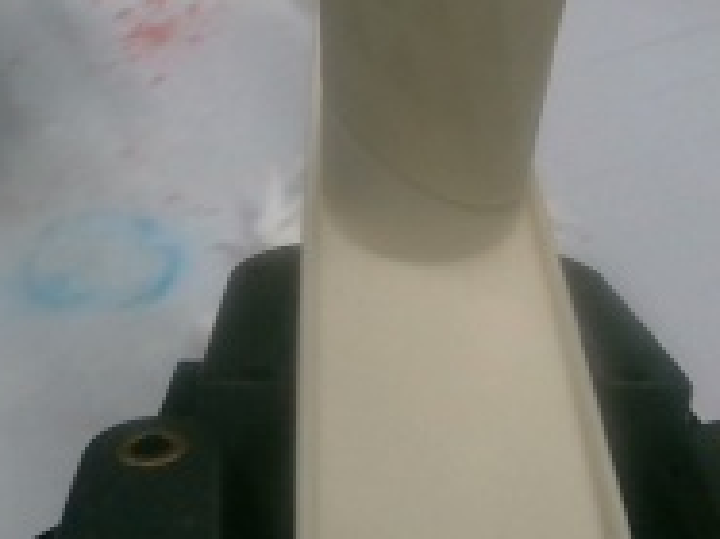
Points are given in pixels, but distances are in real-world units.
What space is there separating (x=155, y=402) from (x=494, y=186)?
0.163 m

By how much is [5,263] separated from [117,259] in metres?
0.035

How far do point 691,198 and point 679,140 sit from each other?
3.4 centimetres

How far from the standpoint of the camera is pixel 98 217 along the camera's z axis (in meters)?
0.280

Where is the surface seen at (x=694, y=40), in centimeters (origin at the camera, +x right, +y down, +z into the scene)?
(15.6, -10.6, 39.5)

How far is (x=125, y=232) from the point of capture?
0.276 m

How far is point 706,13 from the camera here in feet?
1.354

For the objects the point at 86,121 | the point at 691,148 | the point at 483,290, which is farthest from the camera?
the point at 691,148

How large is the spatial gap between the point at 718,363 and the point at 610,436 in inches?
8.04

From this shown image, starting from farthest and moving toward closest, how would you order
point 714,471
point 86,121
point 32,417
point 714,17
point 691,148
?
1. point 714,17
2. point 691,148
3. point 86,121
4. point 32,417
5. point 714,471

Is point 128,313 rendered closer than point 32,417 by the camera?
No

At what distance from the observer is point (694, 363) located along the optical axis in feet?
0.862

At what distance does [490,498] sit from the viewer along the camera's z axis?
7.3 cm

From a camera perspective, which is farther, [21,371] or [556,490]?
[21,371]

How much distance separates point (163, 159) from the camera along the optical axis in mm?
302

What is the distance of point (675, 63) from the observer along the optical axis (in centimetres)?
38.0

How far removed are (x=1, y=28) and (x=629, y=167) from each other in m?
0.261

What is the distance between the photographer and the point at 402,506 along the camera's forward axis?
7.2 cm

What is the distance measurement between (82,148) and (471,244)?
0.240 metres

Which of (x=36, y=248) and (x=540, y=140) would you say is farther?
(x=540, y=140)

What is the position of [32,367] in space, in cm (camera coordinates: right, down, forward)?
(-9.4, 2.8, 23.8)

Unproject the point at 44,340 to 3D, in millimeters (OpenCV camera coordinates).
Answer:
(-93, 21, 244)

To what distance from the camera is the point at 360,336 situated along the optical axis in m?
0.085
